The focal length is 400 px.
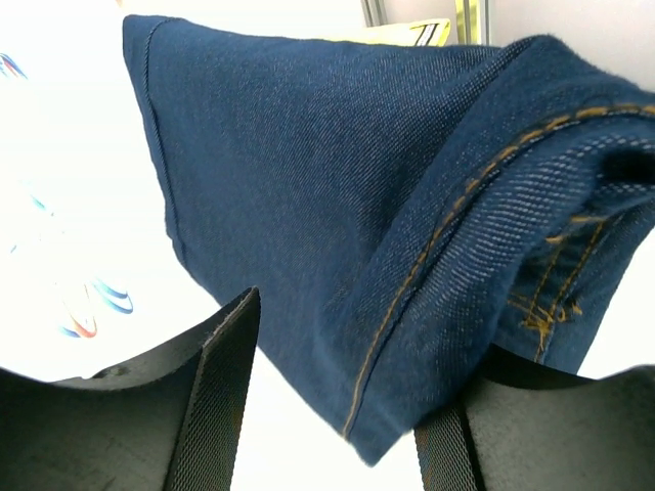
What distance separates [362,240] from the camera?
0.411 feet

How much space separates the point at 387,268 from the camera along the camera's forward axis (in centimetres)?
9.8

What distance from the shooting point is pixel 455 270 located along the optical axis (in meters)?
0.083

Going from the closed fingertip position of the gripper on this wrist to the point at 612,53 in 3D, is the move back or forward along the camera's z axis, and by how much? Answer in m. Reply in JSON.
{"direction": "forward", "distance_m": 0.406}

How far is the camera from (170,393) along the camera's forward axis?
69 mm

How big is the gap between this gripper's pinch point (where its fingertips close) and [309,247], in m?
0.019

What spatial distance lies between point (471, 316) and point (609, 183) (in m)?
0.036

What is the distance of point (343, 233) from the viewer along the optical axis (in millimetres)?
133

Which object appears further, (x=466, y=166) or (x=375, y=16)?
(x=375, y=16)

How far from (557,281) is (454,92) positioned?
0.177ft

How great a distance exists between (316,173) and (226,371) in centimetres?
7.0

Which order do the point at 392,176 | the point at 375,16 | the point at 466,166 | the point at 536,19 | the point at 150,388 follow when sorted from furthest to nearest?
the point at 375,16 > the point at 536,19 > the point at 392,176 > the point at 466,166 > the point at 150,388

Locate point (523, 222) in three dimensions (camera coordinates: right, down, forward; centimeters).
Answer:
(3.7, -0.5, 7.6)

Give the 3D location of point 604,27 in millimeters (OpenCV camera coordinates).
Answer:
(373, -303, 541)

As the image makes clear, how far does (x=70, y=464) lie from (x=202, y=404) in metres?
0.038

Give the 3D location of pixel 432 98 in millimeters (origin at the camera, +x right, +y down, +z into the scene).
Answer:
(26, -39, 103)

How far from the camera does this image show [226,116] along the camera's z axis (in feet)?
0.545

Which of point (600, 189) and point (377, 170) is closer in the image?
point (600, 189)

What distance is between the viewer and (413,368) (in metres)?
0.094

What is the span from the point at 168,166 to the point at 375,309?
0.573 feet

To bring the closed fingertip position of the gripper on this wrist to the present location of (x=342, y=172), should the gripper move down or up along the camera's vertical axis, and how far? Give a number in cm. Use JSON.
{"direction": "up", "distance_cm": 4.2}

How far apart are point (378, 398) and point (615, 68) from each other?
0.674 metres

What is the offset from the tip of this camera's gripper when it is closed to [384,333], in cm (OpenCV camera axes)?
(1.5, 0.3, -5.0)

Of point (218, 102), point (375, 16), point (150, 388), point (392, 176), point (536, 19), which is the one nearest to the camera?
point (150, 388)

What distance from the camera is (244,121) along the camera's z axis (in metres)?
0.158

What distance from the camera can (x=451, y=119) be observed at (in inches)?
3.88

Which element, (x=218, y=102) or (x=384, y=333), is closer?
(x=384, y=333)
